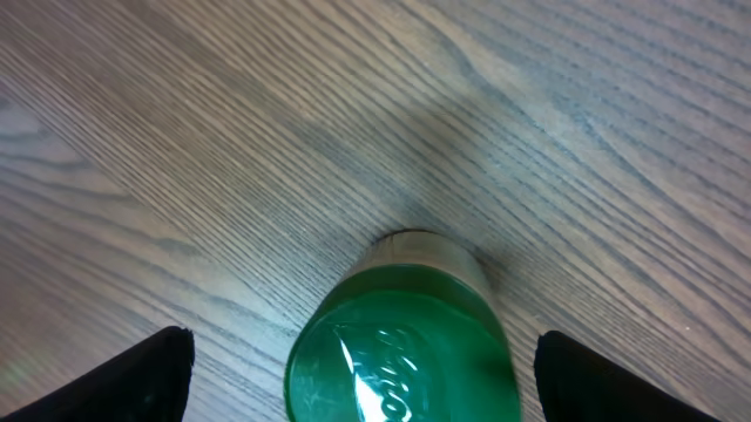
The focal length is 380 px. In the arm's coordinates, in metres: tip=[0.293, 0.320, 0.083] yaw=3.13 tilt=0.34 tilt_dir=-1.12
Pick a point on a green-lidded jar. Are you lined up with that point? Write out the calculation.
Green-lidded jar: pixel (400, 358)
Going straight down, the gripper lands at: (371, 349)
Gap right in the picture: about 0.007 m
Gap up in the picture: about -0.001 m
Picture right, in the arm's axes = (cos(yaw), sin(yaw)) = (cos(3.13), sin(3.13)) = (-1.000, 0.012)
Picture up, in the arm's axes = (-sin(yaw), cos(yaw)) = (-0.012, -1.000)
Move = gap right * picture right + gap up * picture up = 0.007 * (-1.000, 0.012) + (-0.001) * (-0.012, -1.000) = (-0.007, 0.001) m
New position = tip + move = (0.293, 0.320) + (-0.007, 0.001) = (0.286, 0.321) m
Length of the move = sqrt((-0.007)^2 + 0.001^2) = 0.007 m
Lined up (within 0.02 m)? 0.007 < 0.02, so yes
